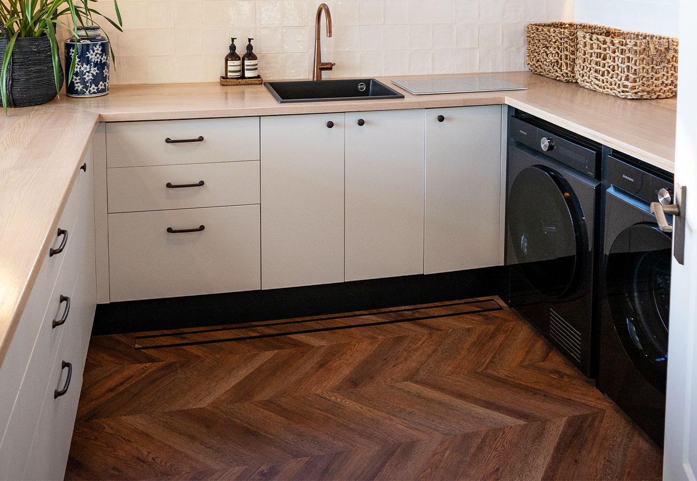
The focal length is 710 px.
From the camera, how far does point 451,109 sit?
2.77 m

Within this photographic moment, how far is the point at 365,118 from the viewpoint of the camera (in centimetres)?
271

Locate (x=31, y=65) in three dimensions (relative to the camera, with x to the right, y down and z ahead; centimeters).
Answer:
(-111, -61, 250)

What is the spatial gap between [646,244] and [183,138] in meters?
1.59

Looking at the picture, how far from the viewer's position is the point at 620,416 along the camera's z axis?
222 centimetres

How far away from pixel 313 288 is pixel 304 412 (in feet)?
2.48

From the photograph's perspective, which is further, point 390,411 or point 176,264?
point 176,264

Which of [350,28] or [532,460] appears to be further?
[350,28]

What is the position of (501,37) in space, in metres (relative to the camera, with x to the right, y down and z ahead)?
(0.72, -0.95, 3.36)

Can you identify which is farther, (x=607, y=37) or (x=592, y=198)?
(x=607, y=37)

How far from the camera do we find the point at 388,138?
275 centimetres

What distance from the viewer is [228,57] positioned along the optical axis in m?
3.04

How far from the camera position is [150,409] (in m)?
2.28

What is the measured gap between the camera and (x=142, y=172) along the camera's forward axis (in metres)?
2.58

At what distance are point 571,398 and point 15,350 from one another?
5.84 feet

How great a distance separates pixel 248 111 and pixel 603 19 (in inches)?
67.9

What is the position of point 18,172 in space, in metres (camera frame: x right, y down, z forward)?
(-0.80, -0.16, 1.74)

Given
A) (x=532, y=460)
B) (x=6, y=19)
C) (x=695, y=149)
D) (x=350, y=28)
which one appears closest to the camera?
(x=695, y=149)

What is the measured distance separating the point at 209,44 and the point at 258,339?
1291 millimetres

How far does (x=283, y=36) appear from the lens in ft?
10.3

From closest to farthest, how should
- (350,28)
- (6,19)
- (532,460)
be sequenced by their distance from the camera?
(532,460) → (6,19) → (350,28)

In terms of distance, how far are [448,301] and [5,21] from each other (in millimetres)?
2052

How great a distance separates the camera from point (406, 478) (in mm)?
1962
